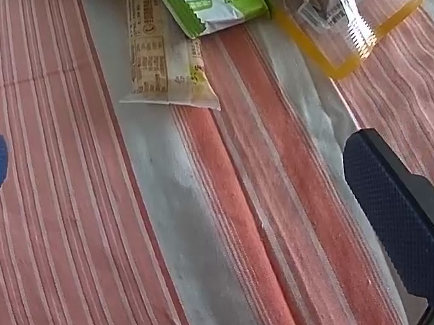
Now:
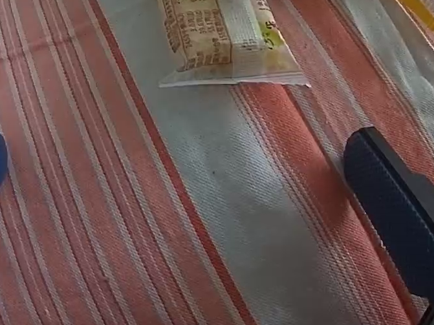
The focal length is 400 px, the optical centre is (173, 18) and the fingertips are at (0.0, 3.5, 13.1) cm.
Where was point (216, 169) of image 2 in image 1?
[153, 158]
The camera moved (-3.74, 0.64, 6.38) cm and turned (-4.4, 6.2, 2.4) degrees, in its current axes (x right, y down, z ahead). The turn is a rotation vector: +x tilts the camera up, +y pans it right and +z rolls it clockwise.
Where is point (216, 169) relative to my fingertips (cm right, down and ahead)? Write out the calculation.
Match in image 1: (153, 158)
Lens distortion: small
Corrected for the turn = (153, 158) rotated by (4.4, -6.2, -2.4) degrees = (115, 127)
Disparity in x = 115 − 216 = -101 px
Pixels from centre = 115 − 173 = -58 px
Depth = (focal length × move right − pixels from centre × move ahead) ÷ disparity = (400 × (-3.74) − (-58) × 6.38) ÷ (-101) = (-1496 − (-370.04)) ÷ (-101) = -1125.96 ÷ (-101) = 11.1 cm
Right of the camera ≈ 1.3 cm
Down from the camera ≈ 4.5 cm
From the fingertips = (right, down, depth) − fingertips = (1.3, 4.5, 11.1) − (0.0, 3.5, 13.1) = (1.3, 1.0, -2.0) cm
Between the fingers? yes
